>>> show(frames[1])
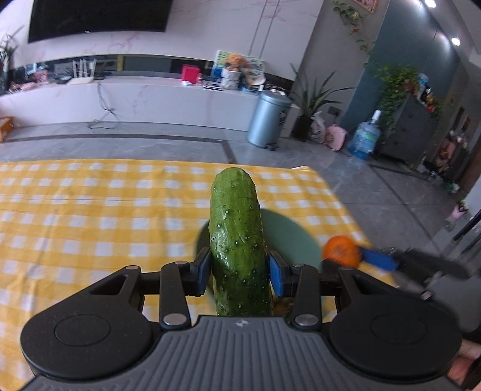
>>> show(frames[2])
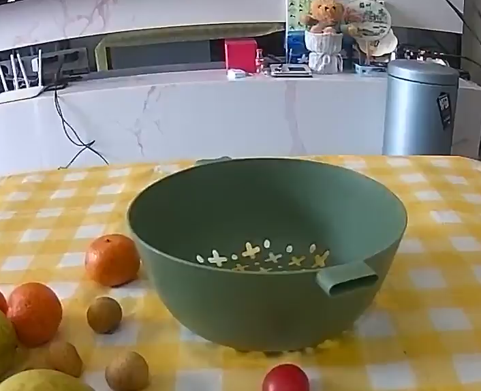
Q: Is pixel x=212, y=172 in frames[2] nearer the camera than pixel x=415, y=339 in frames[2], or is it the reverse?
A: Pixel x=415, y=339 in frames[2].
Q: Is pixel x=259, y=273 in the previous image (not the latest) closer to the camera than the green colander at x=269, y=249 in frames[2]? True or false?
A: True.
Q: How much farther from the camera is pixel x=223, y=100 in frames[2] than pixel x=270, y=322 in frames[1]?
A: 68.9 inches.
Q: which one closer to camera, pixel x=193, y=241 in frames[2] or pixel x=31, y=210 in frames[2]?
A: Pixel x=193, y=241 in frames[2].
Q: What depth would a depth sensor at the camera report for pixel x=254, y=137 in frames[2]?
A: ~73.2 inches.
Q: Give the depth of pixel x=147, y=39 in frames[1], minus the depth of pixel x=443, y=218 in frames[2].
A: 29.0 inches.
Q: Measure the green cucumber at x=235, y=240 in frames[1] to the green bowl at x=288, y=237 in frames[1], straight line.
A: ~9.7 inches.
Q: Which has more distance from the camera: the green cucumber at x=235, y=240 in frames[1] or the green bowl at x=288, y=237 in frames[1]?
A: The green bowl.
